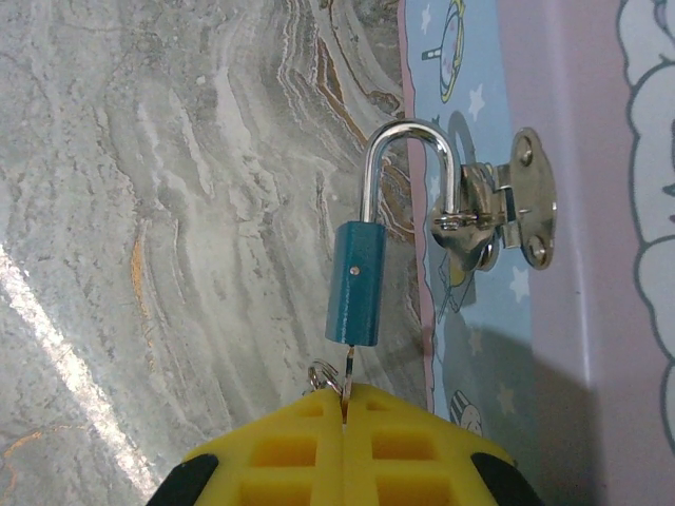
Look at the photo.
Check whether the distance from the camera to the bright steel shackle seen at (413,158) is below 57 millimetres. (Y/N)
N

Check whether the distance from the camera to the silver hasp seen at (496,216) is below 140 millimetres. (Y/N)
Y

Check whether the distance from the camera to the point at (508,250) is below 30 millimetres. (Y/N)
N

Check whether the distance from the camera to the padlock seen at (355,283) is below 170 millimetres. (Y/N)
Y

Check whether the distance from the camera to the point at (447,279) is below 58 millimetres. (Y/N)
N

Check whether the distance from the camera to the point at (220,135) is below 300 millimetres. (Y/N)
Y

